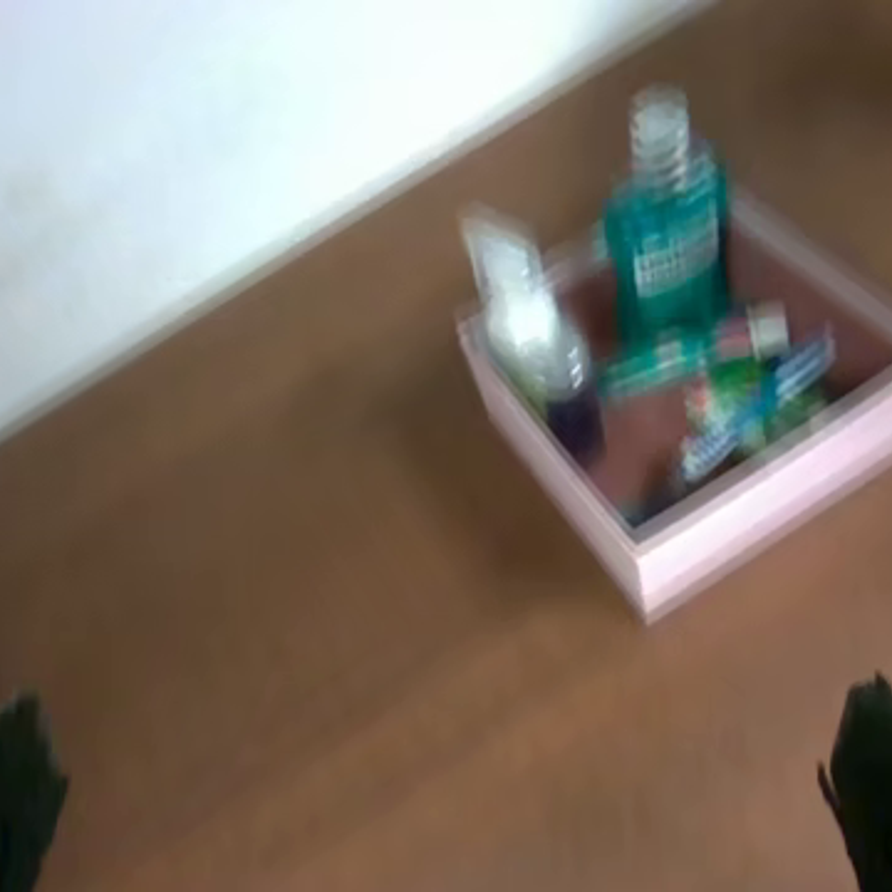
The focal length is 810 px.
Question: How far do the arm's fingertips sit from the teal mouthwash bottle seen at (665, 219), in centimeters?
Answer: 42.5 centimeters

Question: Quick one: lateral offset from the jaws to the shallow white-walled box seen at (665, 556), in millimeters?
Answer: right by 109 millimeters

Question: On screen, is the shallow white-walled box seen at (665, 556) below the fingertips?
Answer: no

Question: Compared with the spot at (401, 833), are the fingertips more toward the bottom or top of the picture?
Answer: top

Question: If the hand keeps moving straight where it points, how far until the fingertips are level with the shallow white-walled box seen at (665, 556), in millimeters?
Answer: 273 millimeters

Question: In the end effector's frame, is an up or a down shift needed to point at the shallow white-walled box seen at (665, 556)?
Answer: down

